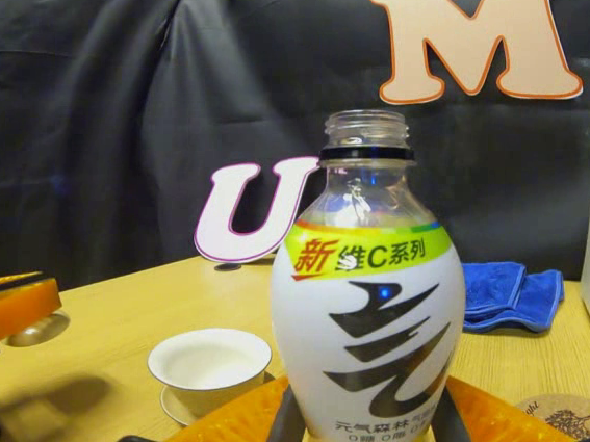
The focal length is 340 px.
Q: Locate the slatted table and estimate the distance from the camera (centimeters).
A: slatted table not found
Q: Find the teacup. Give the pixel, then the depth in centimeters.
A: (210, 364), 24.2 centimeters
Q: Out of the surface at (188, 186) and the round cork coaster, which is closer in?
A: the round cork coaster
